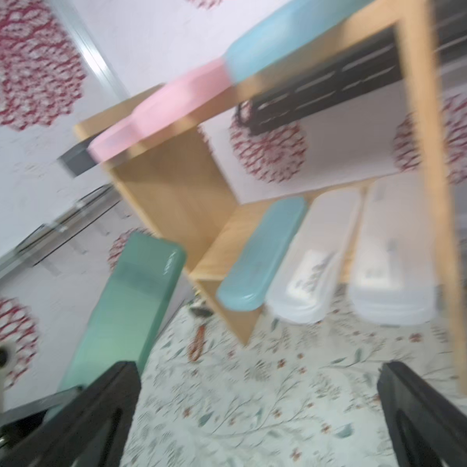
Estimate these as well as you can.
Q1. need to line the fingers up with the pink pencil case at (180, 98), which way, left or right? Tell me briefly.
A1. Left.

Q2. Figure out the distance from the fingertips to the light blue case at (244, 286). Tell me briefly.
A2. Around 24.8 cm, I'd say.

Q3. Along the approach axis only, how far from the fingertips to the pink pencil case at (180, 98)? Tell me briefly.
A3. About 13.6 cm along the axis.

Q4. Up or down relative to the camera picture to get the arm pointing at the pink pencil case at (180, 98)? Answer in a sentence.
A4. Move the hand up.

